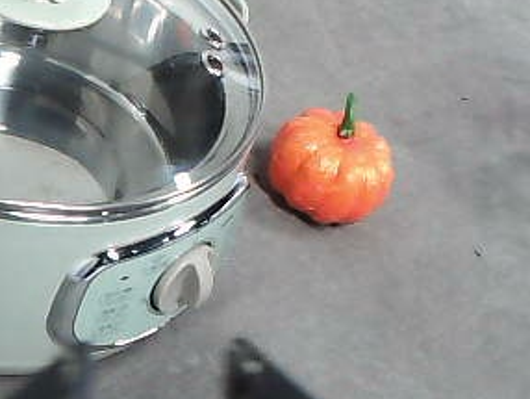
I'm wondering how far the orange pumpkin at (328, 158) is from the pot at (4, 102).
0.212 metres
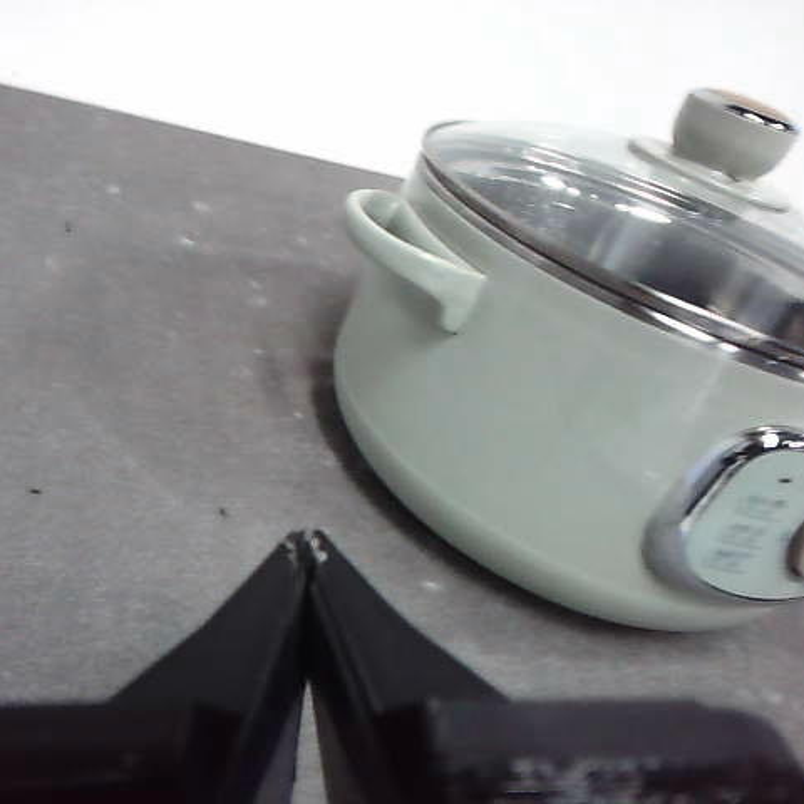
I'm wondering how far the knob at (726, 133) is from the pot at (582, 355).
0.117 metres
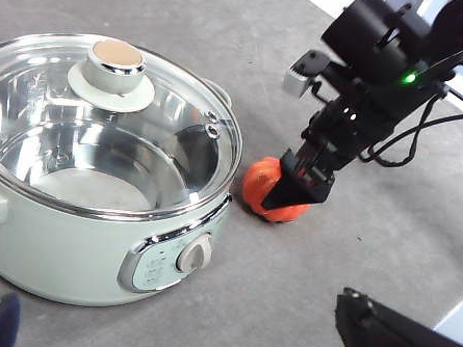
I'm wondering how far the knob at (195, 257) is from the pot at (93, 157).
0.202 metres
